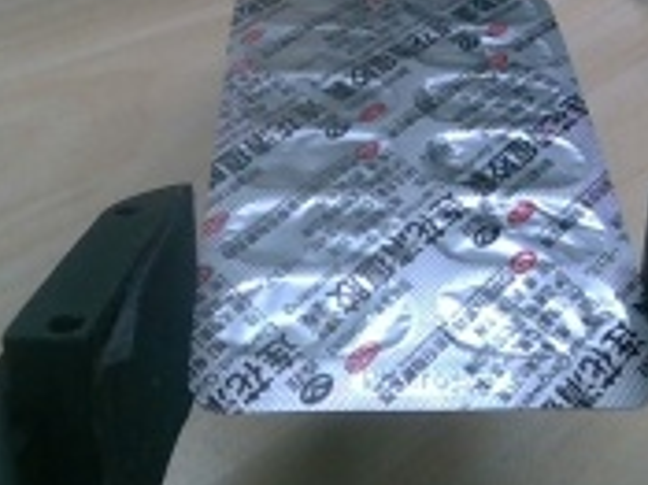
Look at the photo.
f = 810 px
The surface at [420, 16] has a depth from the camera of 13.6 centimeters.
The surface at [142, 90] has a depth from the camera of 18.9 centimeters.
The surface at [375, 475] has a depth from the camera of 14.1 centimeters.
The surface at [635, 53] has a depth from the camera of 21.1 centimeters.
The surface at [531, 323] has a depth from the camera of 9.1 centimeters.
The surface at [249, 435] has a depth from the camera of 14.4 centimeters.
